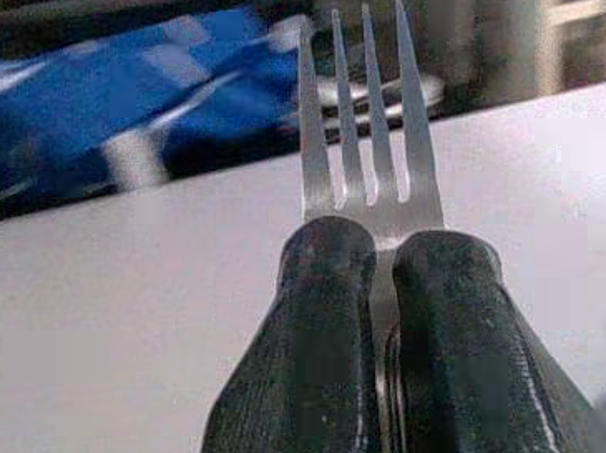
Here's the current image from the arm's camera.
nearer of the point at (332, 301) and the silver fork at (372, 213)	point at (332, 301)
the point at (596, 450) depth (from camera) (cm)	6.3
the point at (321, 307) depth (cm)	7.7
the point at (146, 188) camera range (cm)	64.8
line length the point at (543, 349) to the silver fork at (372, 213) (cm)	5.2
